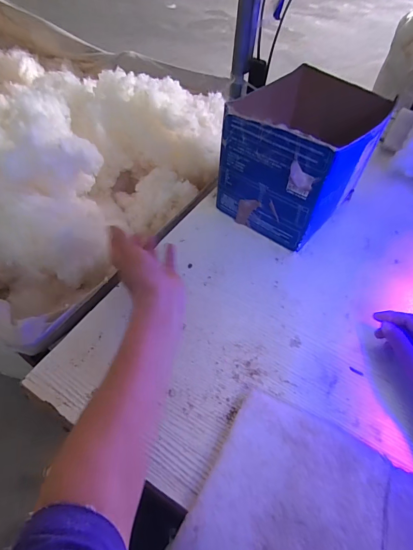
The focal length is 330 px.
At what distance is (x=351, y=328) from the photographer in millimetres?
457

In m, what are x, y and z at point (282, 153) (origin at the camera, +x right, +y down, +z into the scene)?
(0.102, -0.162, 0.444)

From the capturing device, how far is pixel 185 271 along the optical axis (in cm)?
50.6

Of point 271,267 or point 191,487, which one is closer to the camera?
point 191,487

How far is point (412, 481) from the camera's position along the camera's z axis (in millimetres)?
332

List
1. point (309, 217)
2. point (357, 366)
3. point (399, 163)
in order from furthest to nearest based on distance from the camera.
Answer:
point (399, 163) > point (309, 217) > point (357, 366)

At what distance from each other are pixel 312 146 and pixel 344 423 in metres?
0.328

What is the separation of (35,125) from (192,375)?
0.545m

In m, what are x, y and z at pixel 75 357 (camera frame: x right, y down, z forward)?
(-0.163, 0.103, 0.413)

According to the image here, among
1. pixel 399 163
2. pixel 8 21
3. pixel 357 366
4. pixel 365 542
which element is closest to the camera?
pixel 365 542

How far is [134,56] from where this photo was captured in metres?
1.153

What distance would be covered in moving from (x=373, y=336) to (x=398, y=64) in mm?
1890

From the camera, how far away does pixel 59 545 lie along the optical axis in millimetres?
219

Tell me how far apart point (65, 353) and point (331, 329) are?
0.349 metres

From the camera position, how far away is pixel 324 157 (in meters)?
0.412

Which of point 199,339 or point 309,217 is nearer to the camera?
point 199,339

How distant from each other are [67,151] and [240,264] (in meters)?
0.405

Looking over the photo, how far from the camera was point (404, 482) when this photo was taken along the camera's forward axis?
1.083 ft

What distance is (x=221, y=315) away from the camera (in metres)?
0.460

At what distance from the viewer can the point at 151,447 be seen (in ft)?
1.152

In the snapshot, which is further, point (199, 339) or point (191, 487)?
point (199, 339)

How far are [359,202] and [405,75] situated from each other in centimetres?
152.6

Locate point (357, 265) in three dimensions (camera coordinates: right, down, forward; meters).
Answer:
(0.246, -0.015, 0.544)
